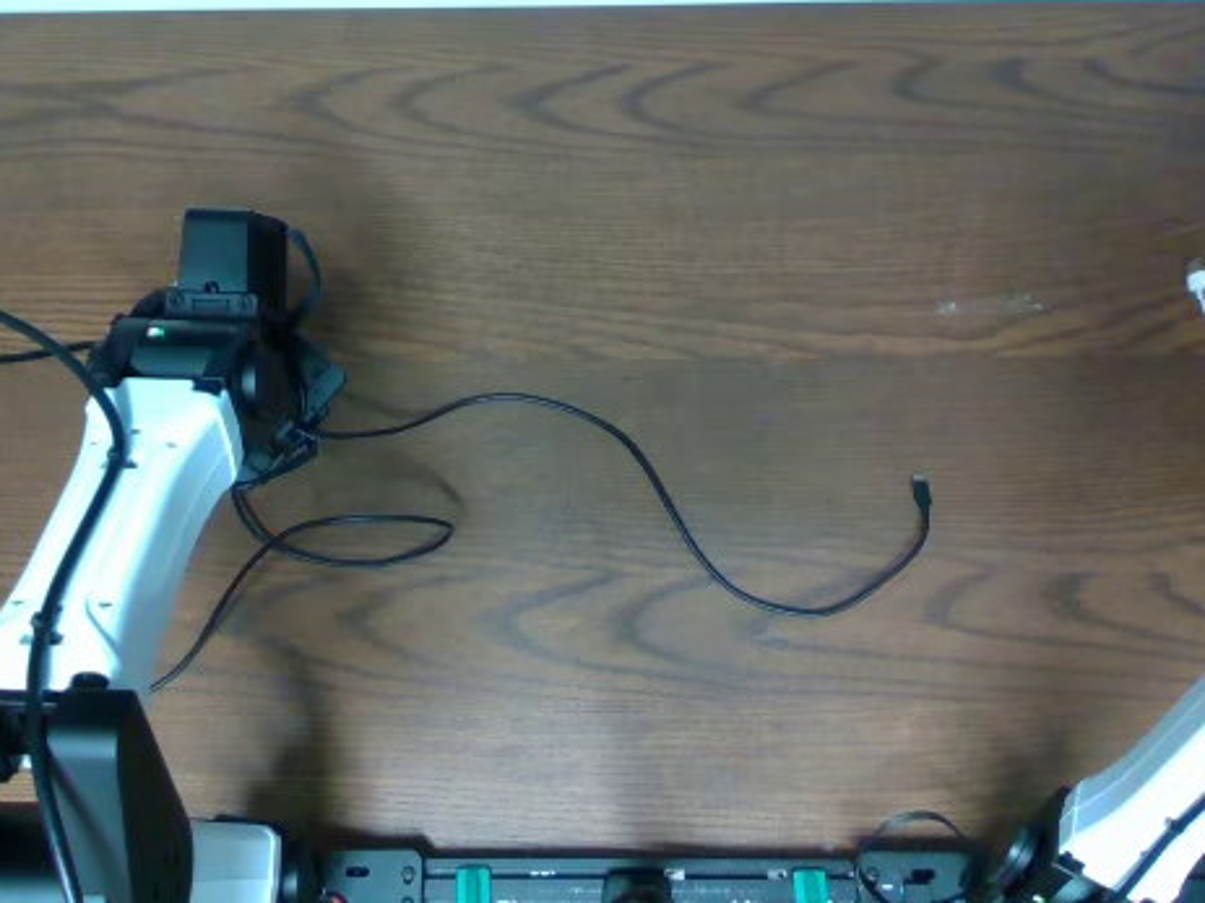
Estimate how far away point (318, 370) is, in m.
0.769
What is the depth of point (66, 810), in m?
0.424
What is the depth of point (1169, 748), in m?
0.615
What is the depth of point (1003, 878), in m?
0.709
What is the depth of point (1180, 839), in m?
0.624
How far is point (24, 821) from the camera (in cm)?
45.8
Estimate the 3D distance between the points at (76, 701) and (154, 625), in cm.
7.7
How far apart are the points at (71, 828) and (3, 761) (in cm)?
6.3
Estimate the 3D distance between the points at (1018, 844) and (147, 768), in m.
0.515
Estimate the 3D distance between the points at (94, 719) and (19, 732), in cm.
5.5
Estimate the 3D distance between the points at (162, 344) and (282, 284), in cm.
11.3
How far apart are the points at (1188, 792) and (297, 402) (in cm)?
53.9
